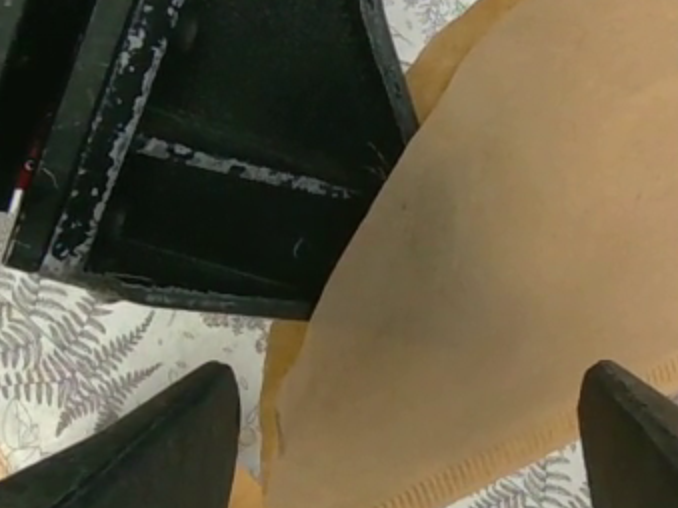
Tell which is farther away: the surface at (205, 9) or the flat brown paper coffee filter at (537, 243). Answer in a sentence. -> Of the surface at (205, 9) and the flat brown paper coffee filter at (537, 243), the camera is farther from the flat brown paper coffee filter at (537, 243).
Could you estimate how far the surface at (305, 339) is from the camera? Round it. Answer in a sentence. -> The z-distance from the camera to the surface at (305, 339) is 16 cm.
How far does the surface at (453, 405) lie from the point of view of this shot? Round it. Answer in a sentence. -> The surface at (453, 405) has a depth from the camera of 17 cm.
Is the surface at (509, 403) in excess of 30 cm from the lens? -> no
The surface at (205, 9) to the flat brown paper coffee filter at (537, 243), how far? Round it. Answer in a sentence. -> A straight line from the surface at (205, 9) to the flat brown paper coffee filter at (537, 243) would be 7 cm long.
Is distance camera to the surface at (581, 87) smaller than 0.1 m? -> no
